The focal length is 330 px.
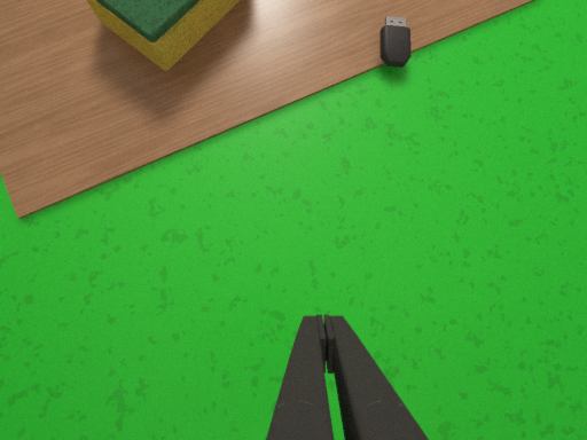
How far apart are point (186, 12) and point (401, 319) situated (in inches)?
8.76

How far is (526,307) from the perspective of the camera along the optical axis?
20.5 cm

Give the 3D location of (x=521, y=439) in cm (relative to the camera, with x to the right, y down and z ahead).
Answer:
(13.2, 12.7, 18.9)

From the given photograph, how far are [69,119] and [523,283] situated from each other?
302 millimetres

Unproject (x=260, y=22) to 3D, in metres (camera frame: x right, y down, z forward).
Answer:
(-0.023, -0.137, 0.227)

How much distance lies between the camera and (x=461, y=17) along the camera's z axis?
24.1 cm

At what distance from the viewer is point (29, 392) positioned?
0.17m

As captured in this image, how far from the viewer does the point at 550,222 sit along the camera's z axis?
8.57 inches

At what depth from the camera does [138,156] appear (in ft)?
0.66

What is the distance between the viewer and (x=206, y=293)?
191 mm

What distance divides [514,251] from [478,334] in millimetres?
59

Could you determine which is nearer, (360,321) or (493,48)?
(360,321)

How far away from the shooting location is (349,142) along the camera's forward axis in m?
0.22

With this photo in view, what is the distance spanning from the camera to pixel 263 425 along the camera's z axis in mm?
180

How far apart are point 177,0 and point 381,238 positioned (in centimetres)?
18.5

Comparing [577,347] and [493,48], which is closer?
[577,347]

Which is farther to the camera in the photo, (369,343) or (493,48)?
(493,48)
